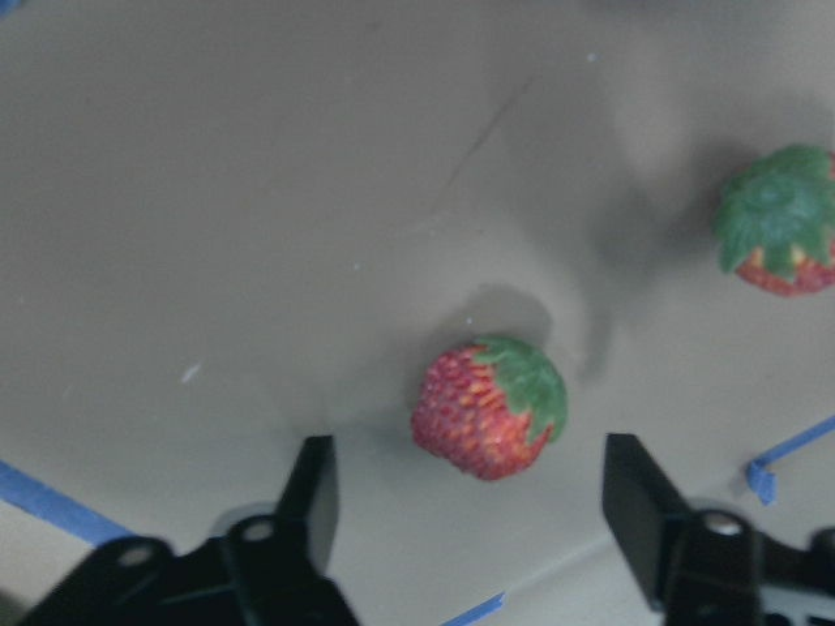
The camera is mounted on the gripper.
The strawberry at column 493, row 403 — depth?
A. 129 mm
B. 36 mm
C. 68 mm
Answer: A. 129 mm
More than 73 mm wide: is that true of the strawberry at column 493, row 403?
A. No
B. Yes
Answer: A. No
